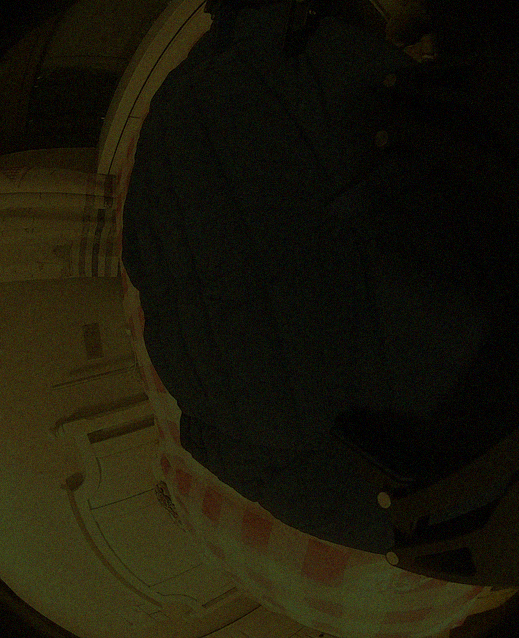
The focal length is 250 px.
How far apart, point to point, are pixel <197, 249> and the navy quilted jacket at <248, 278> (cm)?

4 cm.

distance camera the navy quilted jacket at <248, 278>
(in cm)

12 cm.

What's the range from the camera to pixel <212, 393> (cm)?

16 cm.

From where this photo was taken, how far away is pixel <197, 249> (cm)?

14 cm.

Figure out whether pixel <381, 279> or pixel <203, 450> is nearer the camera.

Pixel <381, 279>.

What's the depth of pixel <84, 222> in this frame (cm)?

61 cm.

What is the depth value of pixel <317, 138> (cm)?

10 cm.

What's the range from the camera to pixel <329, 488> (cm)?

11 cm.

